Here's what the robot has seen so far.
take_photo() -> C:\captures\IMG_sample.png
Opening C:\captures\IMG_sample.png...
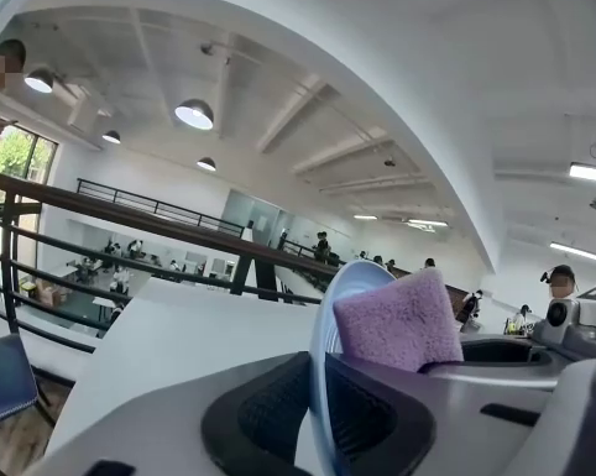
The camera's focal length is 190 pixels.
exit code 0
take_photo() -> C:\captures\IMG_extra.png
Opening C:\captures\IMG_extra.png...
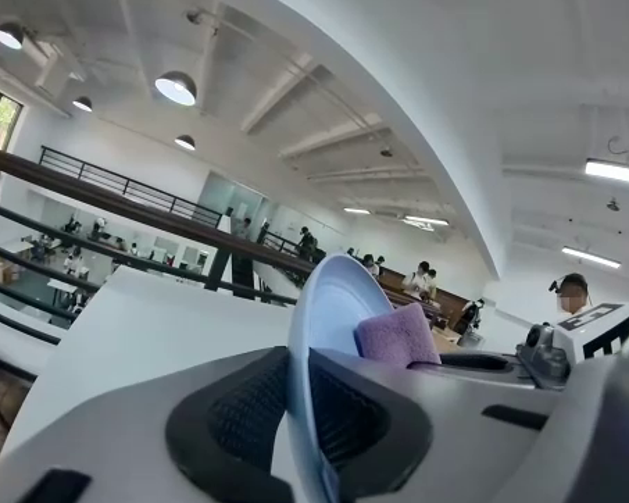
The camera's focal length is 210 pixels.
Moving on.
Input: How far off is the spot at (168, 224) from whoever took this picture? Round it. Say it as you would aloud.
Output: Seventy-two centimetres.
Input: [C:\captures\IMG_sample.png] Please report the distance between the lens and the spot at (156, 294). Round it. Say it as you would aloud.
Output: Fifty-three centimetres.
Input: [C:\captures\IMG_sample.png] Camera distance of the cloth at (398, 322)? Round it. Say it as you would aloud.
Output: Eight centimetres.
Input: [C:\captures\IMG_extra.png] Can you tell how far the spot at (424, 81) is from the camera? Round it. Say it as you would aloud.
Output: One hundred thirty-two centimetres.
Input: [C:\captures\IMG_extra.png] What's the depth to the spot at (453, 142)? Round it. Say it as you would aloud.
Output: One hundred seventy-one centimetres.
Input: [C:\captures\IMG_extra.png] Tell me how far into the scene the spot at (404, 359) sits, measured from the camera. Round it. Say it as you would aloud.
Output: Sixteen centimetres.
